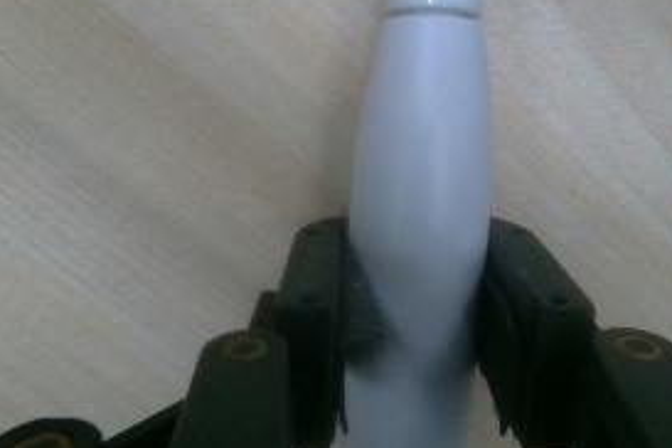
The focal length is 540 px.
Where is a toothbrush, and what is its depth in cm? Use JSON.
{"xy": [419, 212], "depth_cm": 8.3}
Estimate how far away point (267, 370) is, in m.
0.065
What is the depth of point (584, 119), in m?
0.112
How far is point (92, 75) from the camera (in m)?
0.108
